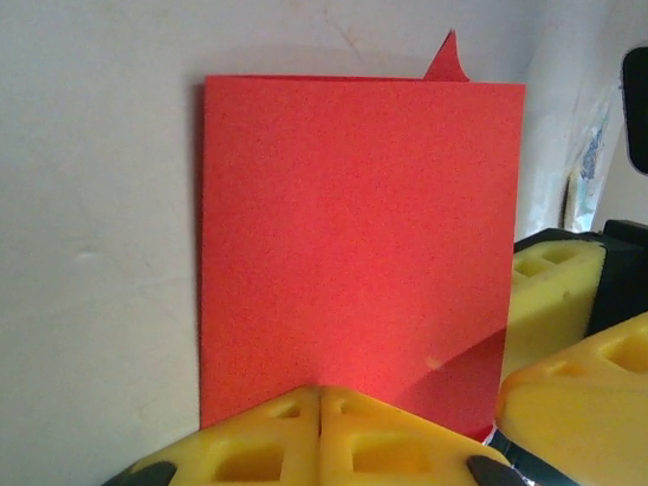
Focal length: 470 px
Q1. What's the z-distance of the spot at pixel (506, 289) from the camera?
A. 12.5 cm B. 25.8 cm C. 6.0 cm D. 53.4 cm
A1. A

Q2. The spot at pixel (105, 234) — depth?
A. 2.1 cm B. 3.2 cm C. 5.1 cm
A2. C

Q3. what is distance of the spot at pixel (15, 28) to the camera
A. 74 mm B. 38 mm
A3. B

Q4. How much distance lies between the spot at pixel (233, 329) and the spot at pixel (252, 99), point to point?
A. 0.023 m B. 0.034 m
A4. B

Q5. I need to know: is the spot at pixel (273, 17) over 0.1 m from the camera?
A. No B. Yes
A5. A

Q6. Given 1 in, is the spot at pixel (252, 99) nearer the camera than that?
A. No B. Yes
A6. A

